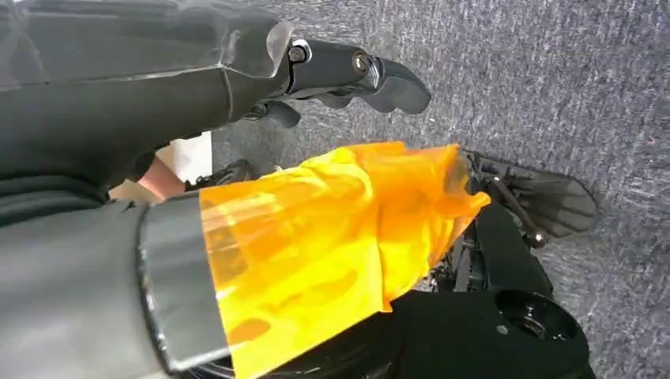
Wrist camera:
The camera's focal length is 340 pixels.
Input: Is the surface at column 386, row 50 nearer to the camera than the surface at column 483, row 64, or the other way round?
Output: Pretty sure it's the surface at column 483, row 64.
Input: Tell me how far into the scene the surface at column 525, row 302 sits, measured from the camera.
Output: I'd say 26.5 centimeters.
Input: Tell me how far into the scene the surface at column 469, row 148 sits, measured from the camera.
Output: The camera is 61.9 centimeters from the surface at column 469, row 148.
Input: How far back is the surface at column 382, row 33 relative to the surface at column 555, row 345, as seen by the camera?
Output: 44.7 centimeters.
Input: From this vantage point, how far off is the surface at column 397, row 24?
Output: Roughly 64.2 centimeters.
Input: how far between the surface at column 555, row 345 and the surface at column 469, row 148
Output: 45.1 centimeters or so.
